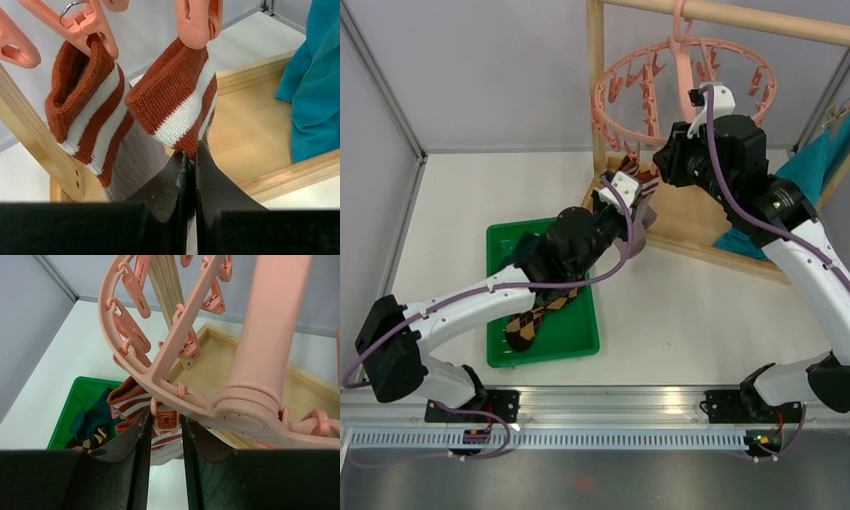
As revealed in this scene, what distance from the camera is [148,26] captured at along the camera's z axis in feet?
2.154

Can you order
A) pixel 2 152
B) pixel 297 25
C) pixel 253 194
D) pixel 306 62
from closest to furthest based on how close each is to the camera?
pixel 253 194
pixel 306 62
pixel 2 152
pixel 297 25

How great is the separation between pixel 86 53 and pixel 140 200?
103 mm

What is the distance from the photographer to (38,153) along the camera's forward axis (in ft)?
1.281

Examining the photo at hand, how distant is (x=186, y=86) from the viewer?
0.133 m

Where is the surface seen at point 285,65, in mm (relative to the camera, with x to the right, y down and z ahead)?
(220, -119, 582)

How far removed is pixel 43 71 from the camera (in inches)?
23.51

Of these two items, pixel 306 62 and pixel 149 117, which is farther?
pixel 306 62

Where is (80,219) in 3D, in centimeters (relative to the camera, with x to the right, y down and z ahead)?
(-0.9, 1.0, 3.4)

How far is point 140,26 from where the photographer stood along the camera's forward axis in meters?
0.646

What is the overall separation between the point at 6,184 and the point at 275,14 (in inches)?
27.84

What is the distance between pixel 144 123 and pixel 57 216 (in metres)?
0.088

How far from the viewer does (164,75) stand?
128 millimetres

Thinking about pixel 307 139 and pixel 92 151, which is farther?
pixel 307 139

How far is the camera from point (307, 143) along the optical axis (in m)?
0.484

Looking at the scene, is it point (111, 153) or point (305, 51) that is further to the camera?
point (305, 51)

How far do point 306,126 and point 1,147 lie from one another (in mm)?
559

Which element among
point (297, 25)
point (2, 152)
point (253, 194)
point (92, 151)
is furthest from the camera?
point (297, 25)

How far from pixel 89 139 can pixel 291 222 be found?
14.3 cm

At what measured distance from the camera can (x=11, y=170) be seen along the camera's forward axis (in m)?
0.573

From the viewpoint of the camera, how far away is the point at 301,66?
0.551 m

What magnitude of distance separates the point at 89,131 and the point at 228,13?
0.686 meters

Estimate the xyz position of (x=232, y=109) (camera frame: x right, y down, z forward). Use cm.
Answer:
(11.4, -3.3, 57.2)
